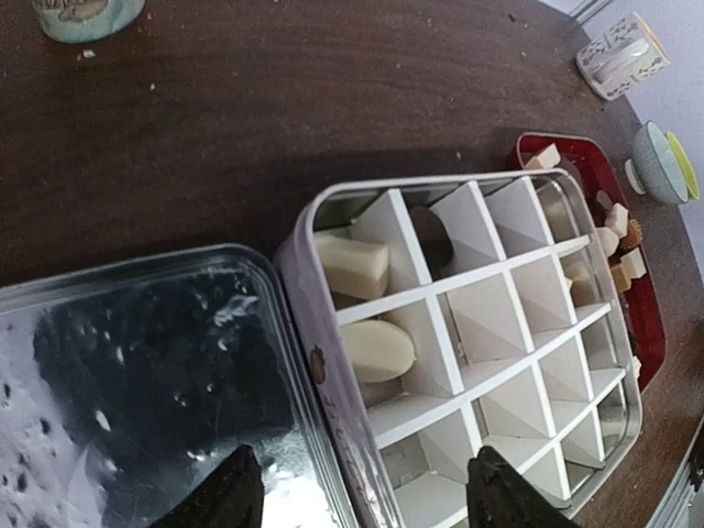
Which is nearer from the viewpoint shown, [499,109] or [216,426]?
[216,426]

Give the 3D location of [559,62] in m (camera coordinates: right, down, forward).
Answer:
(0.260, -0.279, 0.384)

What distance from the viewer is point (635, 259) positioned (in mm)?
295

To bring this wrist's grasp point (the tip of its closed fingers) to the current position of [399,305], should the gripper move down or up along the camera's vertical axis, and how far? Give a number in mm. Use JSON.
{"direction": "up", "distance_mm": 41}

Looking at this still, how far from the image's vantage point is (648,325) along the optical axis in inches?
11.97

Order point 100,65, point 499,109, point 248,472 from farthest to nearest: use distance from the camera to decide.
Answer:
point 499,109 > point 100,65 > point 248,472

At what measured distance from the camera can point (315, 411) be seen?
0.504 feet

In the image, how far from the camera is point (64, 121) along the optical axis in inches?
5.54

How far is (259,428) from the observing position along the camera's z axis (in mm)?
148

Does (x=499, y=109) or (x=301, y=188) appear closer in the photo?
(x=301, y=188)

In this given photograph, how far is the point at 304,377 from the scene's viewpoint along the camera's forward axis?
6.08 inches

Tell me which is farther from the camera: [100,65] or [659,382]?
[659,382]

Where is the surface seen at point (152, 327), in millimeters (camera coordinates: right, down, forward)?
(-89, 22, 140)

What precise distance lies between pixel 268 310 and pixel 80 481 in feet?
0.390

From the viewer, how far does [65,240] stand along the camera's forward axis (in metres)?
0.132

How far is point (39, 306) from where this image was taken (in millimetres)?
119

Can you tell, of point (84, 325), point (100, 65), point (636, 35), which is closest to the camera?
point (84, 325)

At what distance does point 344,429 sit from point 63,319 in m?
0.129

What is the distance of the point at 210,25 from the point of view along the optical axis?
0.622ft

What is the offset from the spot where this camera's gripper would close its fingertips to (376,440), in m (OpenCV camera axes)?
(0.004, 0.004, 0.026)

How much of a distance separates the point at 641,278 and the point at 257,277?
1.202 feet

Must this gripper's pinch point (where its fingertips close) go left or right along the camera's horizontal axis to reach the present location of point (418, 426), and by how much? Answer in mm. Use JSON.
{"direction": "right", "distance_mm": 20}

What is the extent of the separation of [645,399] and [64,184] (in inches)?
19.32

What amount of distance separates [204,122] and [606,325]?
268mm

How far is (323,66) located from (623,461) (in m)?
0.409

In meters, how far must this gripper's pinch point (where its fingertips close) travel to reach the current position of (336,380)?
0.039

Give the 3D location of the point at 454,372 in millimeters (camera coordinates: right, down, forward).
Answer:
(37, 39, 140)
